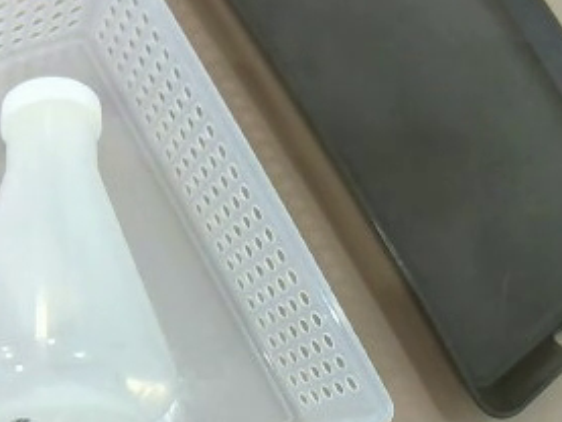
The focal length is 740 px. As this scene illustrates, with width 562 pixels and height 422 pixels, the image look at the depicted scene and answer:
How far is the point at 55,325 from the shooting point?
276 mm

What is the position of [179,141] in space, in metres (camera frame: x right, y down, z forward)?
(-0.054, -0.038, 0.392)

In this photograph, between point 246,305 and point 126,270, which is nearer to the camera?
point 126,270

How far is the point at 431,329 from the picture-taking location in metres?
0.44

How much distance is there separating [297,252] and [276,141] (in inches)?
4.87

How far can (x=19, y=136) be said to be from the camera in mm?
339

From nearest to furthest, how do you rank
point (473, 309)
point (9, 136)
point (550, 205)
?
point (9, 136), point (473, 309), point (550, 205)

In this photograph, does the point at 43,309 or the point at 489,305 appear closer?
the point at 43,309

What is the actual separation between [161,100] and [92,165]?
63 millimetres

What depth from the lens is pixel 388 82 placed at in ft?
1.67

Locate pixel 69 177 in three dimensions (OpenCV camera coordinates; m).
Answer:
(-0.097, -0.017, 0.331)

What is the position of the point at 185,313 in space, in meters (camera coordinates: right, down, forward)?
(-0.051, 0.055, 0.394)

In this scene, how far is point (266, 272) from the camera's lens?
1.218 ft

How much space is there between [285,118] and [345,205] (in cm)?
6.7

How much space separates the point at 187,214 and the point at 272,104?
100 mm

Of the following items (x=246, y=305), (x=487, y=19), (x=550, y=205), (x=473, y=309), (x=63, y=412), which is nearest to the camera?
(x=63, y=412)

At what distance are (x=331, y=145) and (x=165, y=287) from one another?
13.2 centimetres

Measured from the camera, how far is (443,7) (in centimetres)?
56.1

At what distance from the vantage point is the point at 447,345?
1.401 ft

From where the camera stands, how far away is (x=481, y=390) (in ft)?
1.47

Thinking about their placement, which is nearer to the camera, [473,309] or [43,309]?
[43,309]

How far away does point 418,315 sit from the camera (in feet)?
1.49

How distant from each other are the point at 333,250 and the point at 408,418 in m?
0.11
